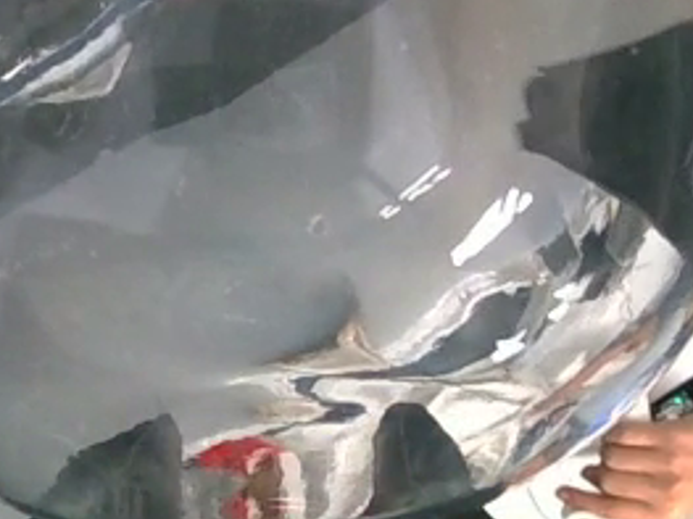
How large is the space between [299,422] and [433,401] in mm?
10

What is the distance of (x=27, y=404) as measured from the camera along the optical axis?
0.072 meters

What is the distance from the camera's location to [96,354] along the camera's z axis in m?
0.068

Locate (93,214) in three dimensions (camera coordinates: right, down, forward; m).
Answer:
(-0.016, -0.003, 0.064)

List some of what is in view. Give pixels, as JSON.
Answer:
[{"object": "clear wine bottle", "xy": [264, 204]}]

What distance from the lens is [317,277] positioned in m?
0.068

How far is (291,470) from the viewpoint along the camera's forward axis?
7.6 cm

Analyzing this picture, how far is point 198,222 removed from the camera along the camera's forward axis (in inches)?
2.56

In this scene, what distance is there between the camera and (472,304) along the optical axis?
74mm

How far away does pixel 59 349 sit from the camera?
6.9 cm

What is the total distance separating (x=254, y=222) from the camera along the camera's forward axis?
0.215ft

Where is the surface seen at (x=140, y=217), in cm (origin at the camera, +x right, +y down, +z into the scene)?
(-1.3, -0.3, 6.5)
